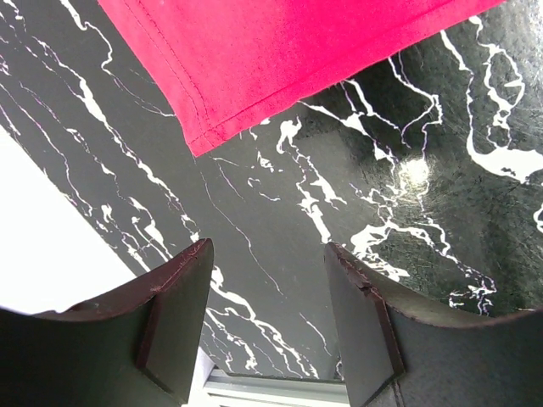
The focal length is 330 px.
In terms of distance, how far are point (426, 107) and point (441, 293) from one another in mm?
118

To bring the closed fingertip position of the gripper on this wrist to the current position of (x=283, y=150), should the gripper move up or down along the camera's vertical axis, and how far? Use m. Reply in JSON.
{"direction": "up", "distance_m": 0.050}

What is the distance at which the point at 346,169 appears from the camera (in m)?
0.175

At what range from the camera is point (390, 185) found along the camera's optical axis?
0.171 metres

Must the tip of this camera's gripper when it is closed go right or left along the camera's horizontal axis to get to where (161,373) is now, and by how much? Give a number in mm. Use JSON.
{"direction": "left", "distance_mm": 27}

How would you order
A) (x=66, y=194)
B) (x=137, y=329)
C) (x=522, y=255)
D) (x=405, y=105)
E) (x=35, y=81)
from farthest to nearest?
1. (x=66, y=194)
2. (x=35, y=81)
3. (x=522, y=255)
4. (x=405, y=105)
5. (x=137, y=329)

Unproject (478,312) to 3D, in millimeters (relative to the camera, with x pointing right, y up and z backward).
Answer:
(124, -64, -198)

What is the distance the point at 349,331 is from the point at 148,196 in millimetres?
193

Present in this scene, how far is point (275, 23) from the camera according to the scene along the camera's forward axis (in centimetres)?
14.4

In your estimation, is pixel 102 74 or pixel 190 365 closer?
pixel 190 365

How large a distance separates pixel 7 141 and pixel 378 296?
12.89 inches

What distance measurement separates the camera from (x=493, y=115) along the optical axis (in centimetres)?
13.6

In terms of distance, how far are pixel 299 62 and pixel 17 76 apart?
208 millimetres

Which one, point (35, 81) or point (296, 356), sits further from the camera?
point (296, 356)

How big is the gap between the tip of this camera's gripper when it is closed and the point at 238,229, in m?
0.088

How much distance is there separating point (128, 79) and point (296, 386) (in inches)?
13.31

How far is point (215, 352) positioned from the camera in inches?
14.26

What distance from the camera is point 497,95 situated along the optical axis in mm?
131

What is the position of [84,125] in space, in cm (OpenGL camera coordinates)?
(-13.3, 5.8, -23.1)

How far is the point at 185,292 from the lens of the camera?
103 mm

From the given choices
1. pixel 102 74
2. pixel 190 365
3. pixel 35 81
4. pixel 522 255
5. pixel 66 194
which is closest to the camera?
pixel 190 365

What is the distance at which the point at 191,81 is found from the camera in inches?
6.85

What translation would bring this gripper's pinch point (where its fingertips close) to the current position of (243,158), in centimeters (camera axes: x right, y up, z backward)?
(-1.6, 4.8, -4.8)

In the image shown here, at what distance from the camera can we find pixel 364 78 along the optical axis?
0.147 metres

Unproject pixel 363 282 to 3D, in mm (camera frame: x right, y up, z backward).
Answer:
(26, -22, -96)

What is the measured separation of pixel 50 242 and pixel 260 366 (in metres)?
0.248
